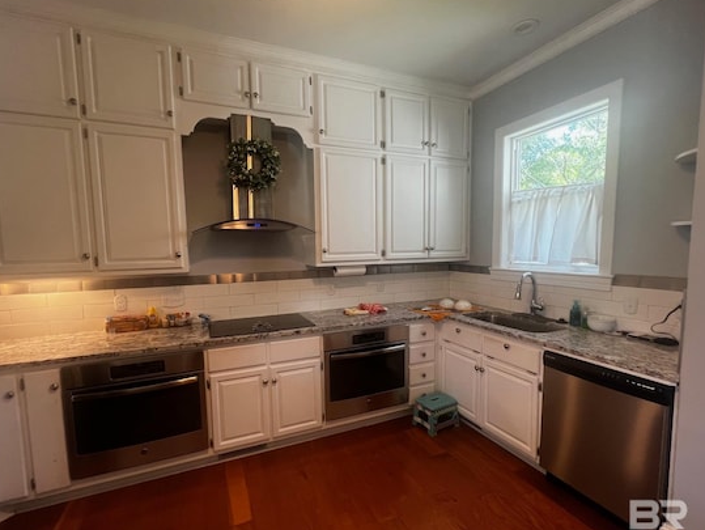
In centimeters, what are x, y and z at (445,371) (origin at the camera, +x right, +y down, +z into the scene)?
(80, 93, 294)

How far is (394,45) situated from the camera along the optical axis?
8.32 ft

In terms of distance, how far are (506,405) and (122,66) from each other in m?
3.38

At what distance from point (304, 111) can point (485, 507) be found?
290 cm

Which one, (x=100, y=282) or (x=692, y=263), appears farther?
(x=100, y=282)

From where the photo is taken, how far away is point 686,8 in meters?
1.93

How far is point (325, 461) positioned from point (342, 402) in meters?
0.42

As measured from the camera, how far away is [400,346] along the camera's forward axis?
2803mm

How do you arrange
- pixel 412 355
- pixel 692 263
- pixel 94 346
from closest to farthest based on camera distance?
pixel 692 263 → pixel 94 346 → pixel 412 355

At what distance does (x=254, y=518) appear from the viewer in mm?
1831

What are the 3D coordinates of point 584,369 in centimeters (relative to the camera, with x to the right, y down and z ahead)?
(126, 58, 187)

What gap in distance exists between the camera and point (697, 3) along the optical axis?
73.9 inches

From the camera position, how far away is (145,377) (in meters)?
2.01

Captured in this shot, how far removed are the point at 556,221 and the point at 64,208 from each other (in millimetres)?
3417

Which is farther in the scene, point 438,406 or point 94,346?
point 438,406

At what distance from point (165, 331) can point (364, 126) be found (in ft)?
7.27

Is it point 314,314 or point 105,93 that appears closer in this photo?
point 105,93

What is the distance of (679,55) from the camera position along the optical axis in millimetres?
1963

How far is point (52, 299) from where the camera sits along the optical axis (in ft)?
7.35

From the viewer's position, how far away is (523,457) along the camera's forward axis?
232 centimetres

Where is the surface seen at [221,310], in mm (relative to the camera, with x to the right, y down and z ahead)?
(-1073, 378, 2728)

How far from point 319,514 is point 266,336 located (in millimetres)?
1101

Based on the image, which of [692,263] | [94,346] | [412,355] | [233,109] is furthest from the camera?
[412,355]
